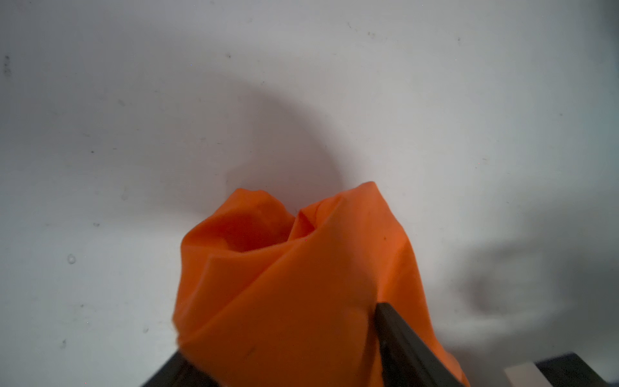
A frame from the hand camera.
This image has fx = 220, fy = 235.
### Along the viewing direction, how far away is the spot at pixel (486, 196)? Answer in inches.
It's about 8.2 in away.

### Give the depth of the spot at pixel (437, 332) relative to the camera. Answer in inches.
That's 7.8 in.

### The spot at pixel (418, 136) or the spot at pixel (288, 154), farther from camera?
I'd go with the spot at pixel (418, 136).

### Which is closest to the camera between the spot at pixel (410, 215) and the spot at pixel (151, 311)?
The spot at pixel (151, 311) is nearer the lens.

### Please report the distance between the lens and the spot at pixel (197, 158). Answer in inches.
Roughly 5.7 in from the viewpoint.

